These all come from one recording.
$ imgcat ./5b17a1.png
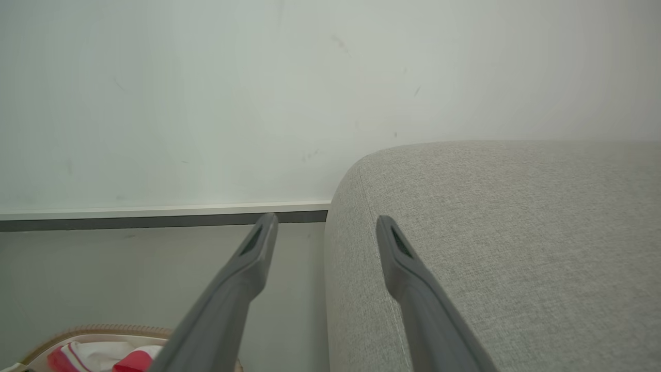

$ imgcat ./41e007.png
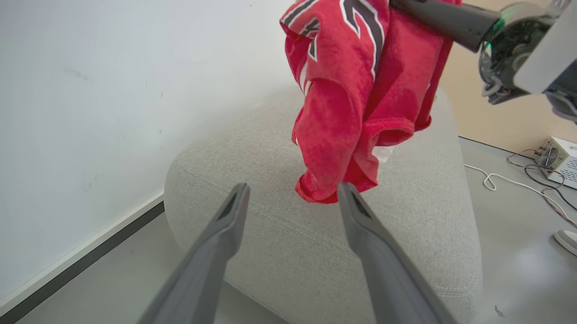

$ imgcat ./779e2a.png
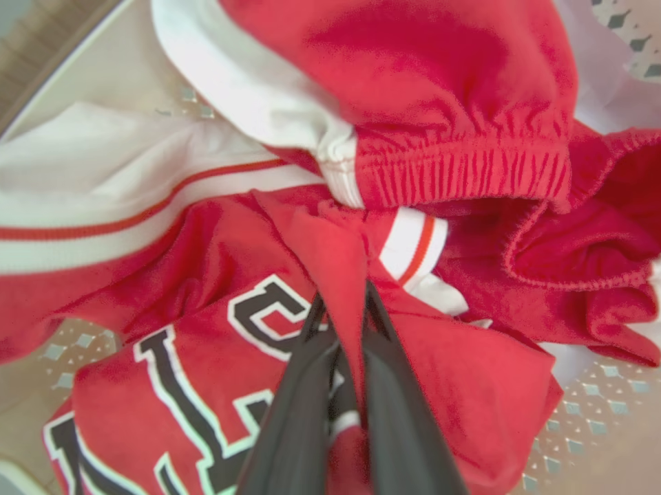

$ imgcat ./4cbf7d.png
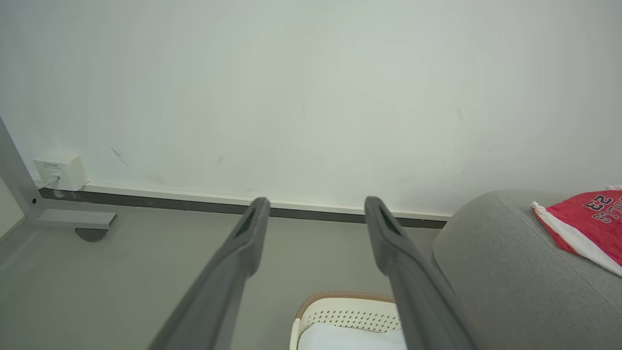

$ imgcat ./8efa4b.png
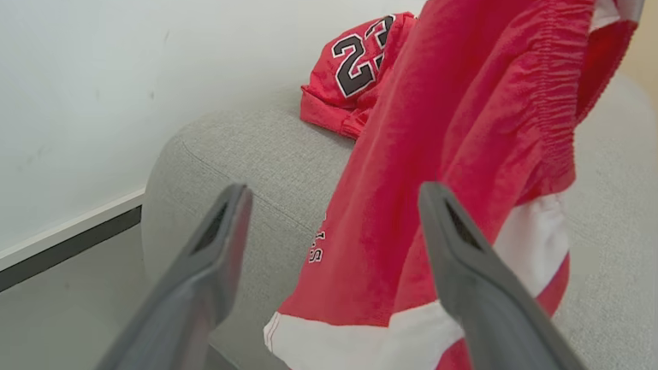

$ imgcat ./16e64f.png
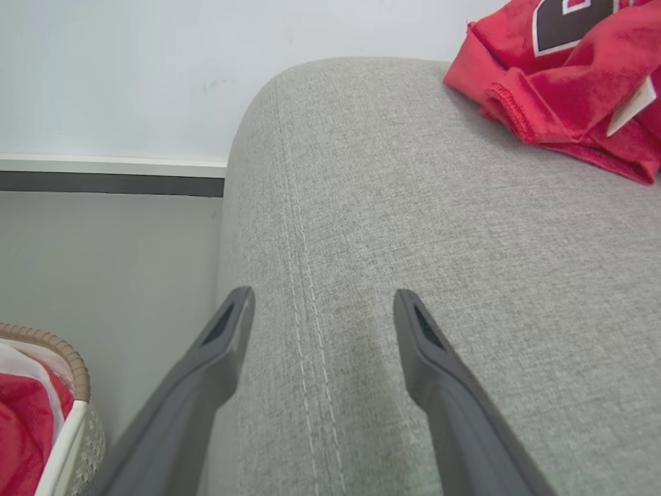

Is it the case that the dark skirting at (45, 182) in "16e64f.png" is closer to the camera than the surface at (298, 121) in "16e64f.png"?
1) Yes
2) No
2) No

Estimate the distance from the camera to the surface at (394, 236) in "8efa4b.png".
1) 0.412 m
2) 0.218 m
2) 0.218 m

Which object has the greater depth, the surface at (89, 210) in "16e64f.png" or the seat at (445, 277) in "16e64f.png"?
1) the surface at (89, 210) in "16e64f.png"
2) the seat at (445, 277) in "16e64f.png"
1) the surface at (89, 210) in "16e64f.png"

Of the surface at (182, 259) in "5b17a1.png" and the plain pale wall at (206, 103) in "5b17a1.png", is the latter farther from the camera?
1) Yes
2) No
2) No

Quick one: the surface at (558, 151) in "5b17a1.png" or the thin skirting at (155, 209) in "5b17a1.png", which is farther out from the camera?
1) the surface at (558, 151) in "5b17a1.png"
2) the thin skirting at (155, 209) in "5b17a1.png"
2) the thin skirting at (155, 209) in "5b17a1.png"

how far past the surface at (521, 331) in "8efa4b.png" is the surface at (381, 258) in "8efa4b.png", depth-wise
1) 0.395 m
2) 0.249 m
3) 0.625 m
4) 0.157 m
4) 0.157 m

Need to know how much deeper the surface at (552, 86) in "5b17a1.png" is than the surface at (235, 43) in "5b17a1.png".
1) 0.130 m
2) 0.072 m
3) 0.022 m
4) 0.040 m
2) 0.072 m

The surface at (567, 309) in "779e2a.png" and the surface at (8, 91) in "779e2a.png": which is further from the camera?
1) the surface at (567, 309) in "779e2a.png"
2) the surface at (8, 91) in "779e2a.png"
1) the surface at (567, 309) in "779e2a.png"

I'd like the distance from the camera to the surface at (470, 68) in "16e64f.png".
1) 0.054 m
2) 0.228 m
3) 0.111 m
2) 0.228 m

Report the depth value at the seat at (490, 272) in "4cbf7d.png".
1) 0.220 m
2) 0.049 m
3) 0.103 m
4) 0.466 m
4) 0.466 m

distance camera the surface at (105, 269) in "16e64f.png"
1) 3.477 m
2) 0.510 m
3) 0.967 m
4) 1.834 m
2) 0.510 m

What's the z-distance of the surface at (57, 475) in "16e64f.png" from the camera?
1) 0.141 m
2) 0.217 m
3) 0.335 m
2) 0.217 m

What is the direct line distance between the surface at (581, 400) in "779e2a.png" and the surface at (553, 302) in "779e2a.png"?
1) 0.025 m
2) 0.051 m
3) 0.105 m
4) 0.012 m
2) 0.051 m

